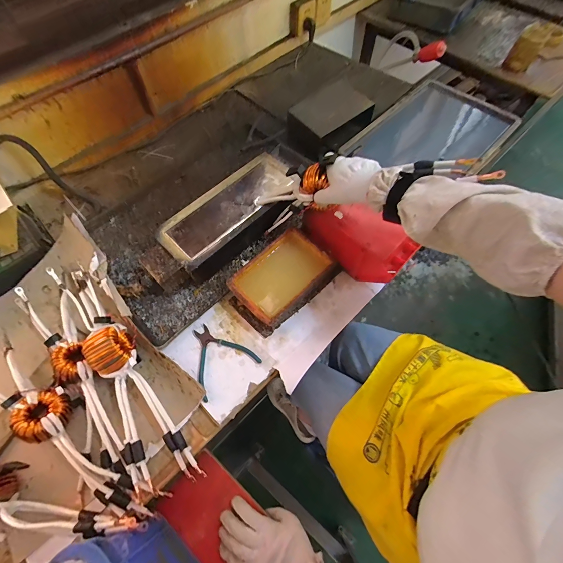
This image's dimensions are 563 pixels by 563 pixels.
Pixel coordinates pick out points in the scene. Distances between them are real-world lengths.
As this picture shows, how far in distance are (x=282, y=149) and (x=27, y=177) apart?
0.700 metres

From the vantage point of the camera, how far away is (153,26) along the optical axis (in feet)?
2.511

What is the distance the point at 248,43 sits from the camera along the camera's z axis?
38.85 inches

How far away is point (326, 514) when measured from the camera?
1.044 m

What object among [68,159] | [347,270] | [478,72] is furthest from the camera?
[478,72]

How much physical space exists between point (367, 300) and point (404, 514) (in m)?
0.368

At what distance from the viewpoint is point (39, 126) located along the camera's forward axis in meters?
0.728

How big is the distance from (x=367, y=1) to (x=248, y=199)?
4.352 feet

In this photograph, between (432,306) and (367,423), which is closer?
(367,423)

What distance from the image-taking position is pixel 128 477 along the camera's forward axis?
48.2 centimetres

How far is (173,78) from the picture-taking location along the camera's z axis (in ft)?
2.870

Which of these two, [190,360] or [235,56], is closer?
[190,360]

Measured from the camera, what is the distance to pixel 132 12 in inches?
28.12

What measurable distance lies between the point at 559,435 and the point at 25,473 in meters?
0.796

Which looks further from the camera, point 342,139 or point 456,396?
point 342,139

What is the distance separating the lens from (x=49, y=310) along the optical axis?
2.152 feet

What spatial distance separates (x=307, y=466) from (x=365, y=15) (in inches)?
77.27

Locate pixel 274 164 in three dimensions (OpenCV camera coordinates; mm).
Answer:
(-18, -289, 701)

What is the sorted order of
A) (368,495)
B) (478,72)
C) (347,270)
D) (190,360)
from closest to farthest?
(368,495), (190,360), (347,270), (478,72)

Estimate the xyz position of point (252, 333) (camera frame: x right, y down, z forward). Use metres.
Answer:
(-0.062, 0.109, 0.599)

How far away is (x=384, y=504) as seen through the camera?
18.27 inches

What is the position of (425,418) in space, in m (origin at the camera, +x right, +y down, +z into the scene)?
(0.255, 0.243, 0.506)

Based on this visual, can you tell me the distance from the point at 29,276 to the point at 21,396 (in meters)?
0.309
